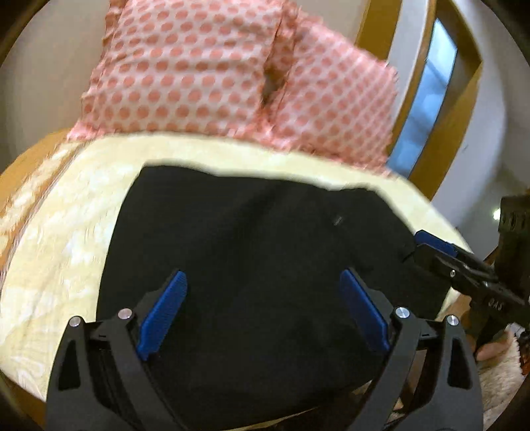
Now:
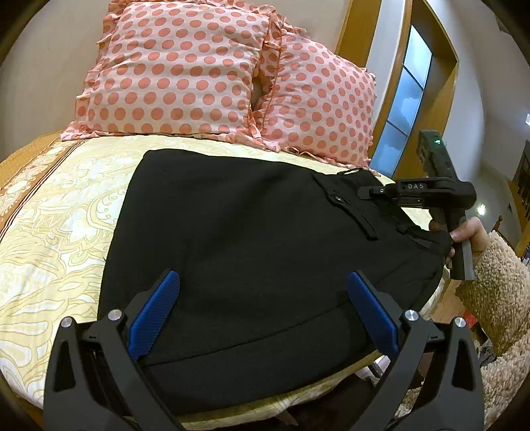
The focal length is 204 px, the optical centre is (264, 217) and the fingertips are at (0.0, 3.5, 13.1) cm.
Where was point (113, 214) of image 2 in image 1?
[108, 237]
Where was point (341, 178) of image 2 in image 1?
[343, 196]
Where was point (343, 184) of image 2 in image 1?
[345, 202]
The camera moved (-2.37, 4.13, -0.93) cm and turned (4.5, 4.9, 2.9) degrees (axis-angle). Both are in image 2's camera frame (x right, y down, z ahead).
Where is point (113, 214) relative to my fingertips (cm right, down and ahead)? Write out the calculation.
In image 1: (108, 237)
Lens distortion: too large to triangulate
Depth by eye: about 14.7 cm
Right of the camera: about -13.7 cm
Down from the camera: about -0.3 cm
Offset = (right, down, depth) - fingertips = (-13.7, -0.3, 14.7) - (0.0, 3.5, 13.1) = (-13.7, -3.8, 1.6) cm
Between the fingers? no
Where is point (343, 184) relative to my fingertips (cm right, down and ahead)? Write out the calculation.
In image 1: (345, 202)
Lens distortion: small
Corrected for the turn = (345, 202) rotated by (-4.5, -4.9, -2.9) degrees = (325, 215)
Disparity in y = 215 - 184 = 31 px
Pixels from centre = 215 - 217 = -2 px
Depth = (focal length * move down - pixels from centre * move ahead) / disparity = (204 * 4.13 - (-2) * (-0.93)) / 31 = (842.52 - 1.86) / 31 = 840.66 / 31 = 27.1 cm
Right of the camera: about 11.2 cm
Down from the camera: about -4.7 cm
Offset = (right, down, depth) - fingertips = (11.2, -4.7, 27.1) - (0.0, 3.5, 13.1) = (11.2, -8.2, 14.0) cm
Between the fingers? no
